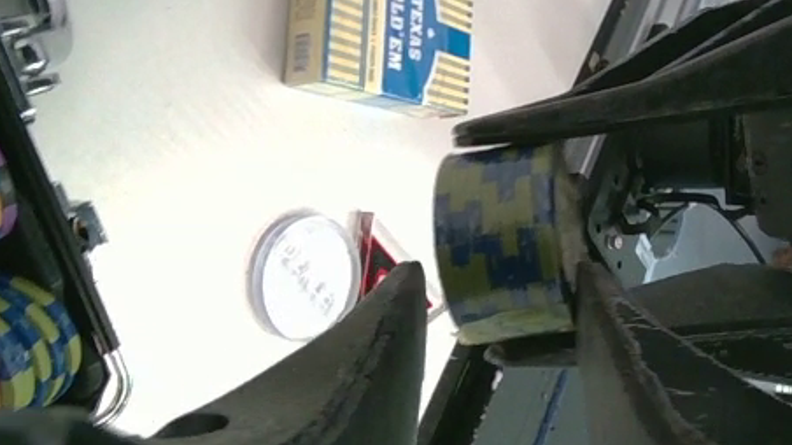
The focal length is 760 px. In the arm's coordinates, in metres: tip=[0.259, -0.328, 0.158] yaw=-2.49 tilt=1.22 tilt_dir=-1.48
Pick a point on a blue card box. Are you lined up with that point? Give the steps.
Blue card box: pixel (382, 16)
Where the gripper would land, going straight down: (107, 255)
Error right in the picture ≈ 0.098 m
Error up in the picture ≈ 0.094 m
Picture right, in the arm's axes = (cos(yaw), sin(yaw)) = (cos(-2.49), sin(-2.49)) = (-0.795, -0.606)
Picture up, in the arm's axes = (-sin(yaw), cos(yaw)) = (0.606, -0.795)
Move = error right × picture right + error up × picture up = 0.098 × (-0.795, -0.606) + 0.094 × (0.606, -0.795) = (-0.021, -0.134) m
Goal = tip + move = (0.259, -0.328) + (-0.021, -0.134) = (0.238, -0.462) m
Length of the move = √((-0.021)² + (-0.134)²) = 0.136 m
Lined up (within 0.02 m)? 0.136 ≥ 0.02, so no
